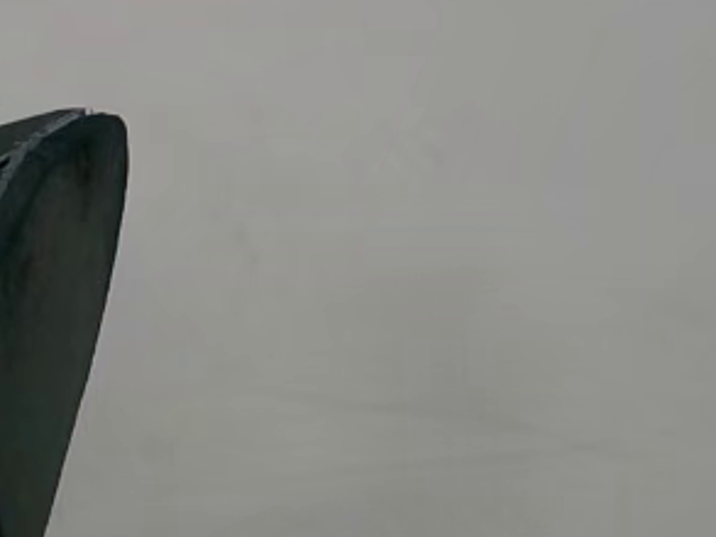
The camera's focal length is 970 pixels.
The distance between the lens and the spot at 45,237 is 7.4 centimetres.
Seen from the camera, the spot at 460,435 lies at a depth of 14.6 centimetres.
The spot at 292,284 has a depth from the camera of 16.2 centimetres.
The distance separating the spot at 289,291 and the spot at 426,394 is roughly 2.8 centimetres.
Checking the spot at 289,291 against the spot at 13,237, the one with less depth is the spot at 13,237.
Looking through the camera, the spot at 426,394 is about 15.0 centimetres away.
